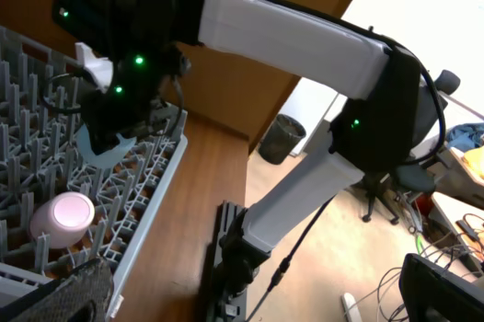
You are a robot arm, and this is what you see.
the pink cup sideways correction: left: 26.2 cm
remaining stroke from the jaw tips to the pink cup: 25.3 cm
